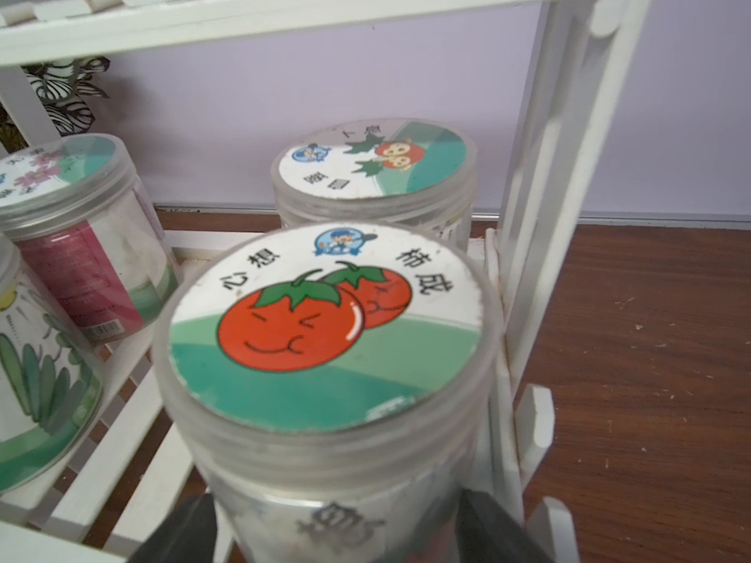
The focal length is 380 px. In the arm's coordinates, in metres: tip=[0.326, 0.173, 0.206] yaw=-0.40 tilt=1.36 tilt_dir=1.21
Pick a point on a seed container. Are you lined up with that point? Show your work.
Seed container: at (325, 323)
Going straight down, the gripper lands at: (343, 520)
Offset right in the image: about 0.002 m
Offset up in the image: about 0.027 m
Image right, in the arm's axes = (cos(yaw), sin(yaw)) = (cos(-0.40), sin(-0.40)) = (0.921, -0.389)
Image up, in the arm's axes = (-sin(yaw), cos(yaw)) = (0.389, 0.921)
Move = offset right * image right + offset up * image up = 0.002 * (0.921, -0.389) + 0.027 * (0.389, 0.921) = (0.012, 0.024) m
Target = tip + move = (0.326, 0.173) + (0.012, 0.024) = (0.338, 0.197) m
Distance to move = sqrt(0.012^2 + 0.024^2) = 0.027 m
Lined up (within 0.02 m)? 0.027 >= 0.02, so no
